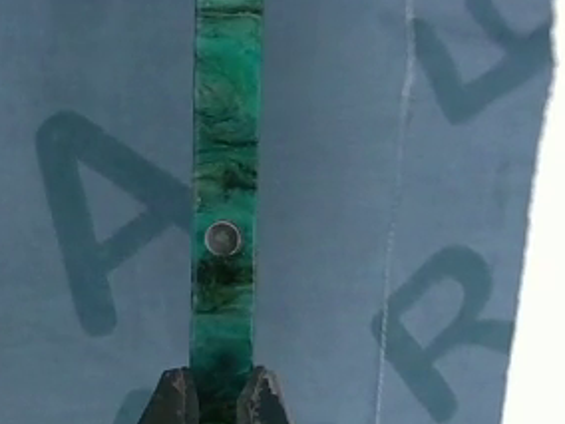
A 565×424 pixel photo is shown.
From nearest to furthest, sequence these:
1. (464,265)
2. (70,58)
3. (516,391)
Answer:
(70,58) → (464,265) → (516,391)

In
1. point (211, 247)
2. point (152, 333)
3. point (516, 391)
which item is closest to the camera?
point (211, 247)

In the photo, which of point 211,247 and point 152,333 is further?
point 152,333

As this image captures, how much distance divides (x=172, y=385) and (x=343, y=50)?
124mm

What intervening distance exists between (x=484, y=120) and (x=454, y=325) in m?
0.068

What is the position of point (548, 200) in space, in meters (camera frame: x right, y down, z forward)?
(0.088, -0.003, 0.269)

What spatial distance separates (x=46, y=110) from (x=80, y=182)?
0.066ft

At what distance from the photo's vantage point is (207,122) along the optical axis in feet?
0.413

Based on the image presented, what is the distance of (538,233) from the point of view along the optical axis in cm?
27.1

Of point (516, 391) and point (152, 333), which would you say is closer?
point (152, 333)

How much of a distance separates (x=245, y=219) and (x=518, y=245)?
6.40 inches

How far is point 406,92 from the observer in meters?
0.236

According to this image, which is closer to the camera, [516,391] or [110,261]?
[110,261]

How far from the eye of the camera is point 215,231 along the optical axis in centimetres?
12.8

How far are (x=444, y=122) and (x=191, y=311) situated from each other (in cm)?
13.8

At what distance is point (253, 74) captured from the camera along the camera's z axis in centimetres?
12.6

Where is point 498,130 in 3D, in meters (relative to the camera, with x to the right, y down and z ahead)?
(0.067, -0.025, 0.253)

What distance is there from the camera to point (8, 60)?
0.611 feet

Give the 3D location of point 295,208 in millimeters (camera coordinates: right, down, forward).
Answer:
(3, -1, 229)

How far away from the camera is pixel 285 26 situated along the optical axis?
215mm

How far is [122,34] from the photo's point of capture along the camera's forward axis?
0.197 m

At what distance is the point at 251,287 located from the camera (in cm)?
13.0

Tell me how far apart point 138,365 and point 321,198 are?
72 millimetres
